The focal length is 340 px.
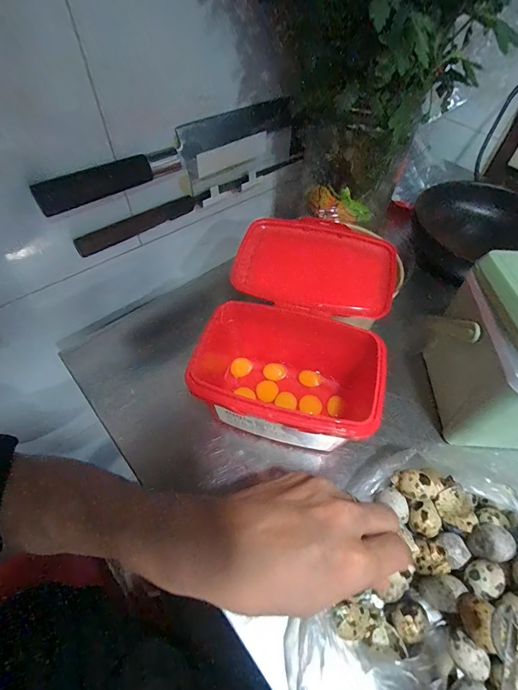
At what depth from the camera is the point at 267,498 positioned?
22.0 centimetres

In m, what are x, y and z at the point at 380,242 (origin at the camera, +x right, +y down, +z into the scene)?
(0.131, -0.111, 0.369)

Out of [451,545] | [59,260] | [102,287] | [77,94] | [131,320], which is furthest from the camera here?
[131,320]

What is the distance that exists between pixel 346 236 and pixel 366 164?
0.105 metres

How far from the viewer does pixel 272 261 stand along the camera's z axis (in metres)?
0.365

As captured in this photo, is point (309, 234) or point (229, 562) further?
point (309, 234)

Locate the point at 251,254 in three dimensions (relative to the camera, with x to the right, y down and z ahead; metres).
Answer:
(-0.008, -0.097, 0.363)

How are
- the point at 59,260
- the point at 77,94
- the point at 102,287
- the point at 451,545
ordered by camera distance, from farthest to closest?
1. the point at 102,287
2. the point at 59,260
3. the point at 451,545
4. the point at 77,94

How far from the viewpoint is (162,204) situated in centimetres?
38.7

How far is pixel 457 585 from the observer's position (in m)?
0.253

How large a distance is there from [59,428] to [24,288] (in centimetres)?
26.5

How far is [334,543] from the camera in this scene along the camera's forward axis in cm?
19.3

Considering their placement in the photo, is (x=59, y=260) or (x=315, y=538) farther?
(x=59, y=260)

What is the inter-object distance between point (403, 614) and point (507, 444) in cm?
18.1

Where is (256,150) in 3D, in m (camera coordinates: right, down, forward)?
(-0.003, -0.235, 0.412)

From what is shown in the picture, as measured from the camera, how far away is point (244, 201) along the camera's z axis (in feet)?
1.524

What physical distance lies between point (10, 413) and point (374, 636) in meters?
0.480

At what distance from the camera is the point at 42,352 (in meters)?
0.410

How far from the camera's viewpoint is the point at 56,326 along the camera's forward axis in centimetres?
40.5

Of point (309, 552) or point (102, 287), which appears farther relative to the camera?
point (102, 287)

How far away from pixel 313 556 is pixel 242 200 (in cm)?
41.6

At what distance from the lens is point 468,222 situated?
53.5cm
